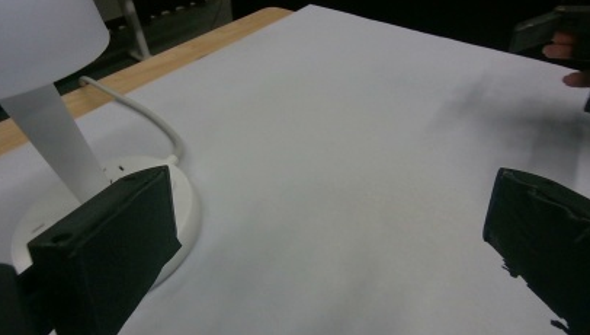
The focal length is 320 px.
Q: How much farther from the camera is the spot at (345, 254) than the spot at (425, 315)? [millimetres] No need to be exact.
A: 30mm
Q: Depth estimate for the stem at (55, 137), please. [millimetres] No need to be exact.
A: 164mm
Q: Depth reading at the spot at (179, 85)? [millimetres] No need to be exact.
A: 390mm
